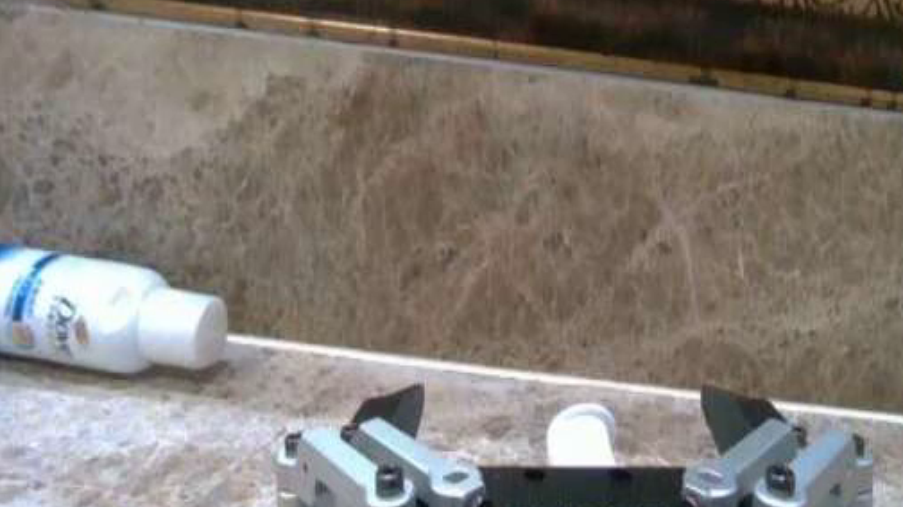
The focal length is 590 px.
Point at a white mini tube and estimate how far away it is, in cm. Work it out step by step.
Position in the image: (579, 436)
Opposite edges: (547, 434), (613, 434)
Span in the image = 613 - 547 = 66 px
Real span ~ 2.5 cm
Depth = focal length * real span / span in the image = 590 * 2.5 / 66 = 22.3 cm
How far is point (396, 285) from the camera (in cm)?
30.2
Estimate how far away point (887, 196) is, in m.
0.289
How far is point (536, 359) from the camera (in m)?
0.307
